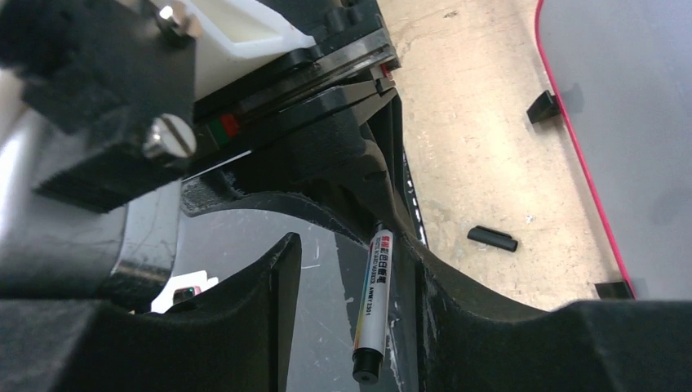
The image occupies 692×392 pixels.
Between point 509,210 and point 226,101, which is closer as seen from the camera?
point 226,101

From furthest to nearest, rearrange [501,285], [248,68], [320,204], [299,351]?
1. [299,351]
2. [501,285]
3. [320,204]
4. [248,68]

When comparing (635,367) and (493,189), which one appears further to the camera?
(493,189)

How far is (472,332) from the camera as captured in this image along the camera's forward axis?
0.063 metres

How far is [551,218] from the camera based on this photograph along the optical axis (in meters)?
0.292

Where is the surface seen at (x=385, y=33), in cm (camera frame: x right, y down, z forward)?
(0.8, -4.3, 9.1)

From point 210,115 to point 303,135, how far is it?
27 millimetres

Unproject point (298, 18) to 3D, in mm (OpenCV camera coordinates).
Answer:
(-16, -54, 104)

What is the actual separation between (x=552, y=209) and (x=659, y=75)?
0.473ft

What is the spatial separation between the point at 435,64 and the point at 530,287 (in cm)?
24.4

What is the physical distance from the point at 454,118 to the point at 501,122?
48mm

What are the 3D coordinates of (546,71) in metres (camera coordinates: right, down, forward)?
(0.164, -0.110, 0.298)

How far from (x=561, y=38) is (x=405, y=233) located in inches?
8.12

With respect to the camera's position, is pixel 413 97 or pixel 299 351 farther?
pixel 299 351

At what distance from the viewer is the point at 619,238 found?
237mm

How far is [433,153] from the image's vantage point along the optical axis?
36.8 centimetres

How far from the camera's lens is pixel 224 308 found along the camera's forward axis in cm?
7.6

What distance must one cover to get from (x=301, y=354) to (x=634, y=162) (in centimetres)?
38.5

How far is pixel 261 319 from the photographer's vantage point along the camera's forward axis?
92 mm

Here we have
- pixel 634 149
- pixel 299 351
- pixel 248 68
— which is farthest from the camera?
pixel 299 351

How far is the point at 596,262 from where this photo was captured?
26.8 centimetres

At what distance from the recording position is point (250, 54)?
0.079 metres

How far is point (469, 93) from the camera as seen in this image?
1.160 feet
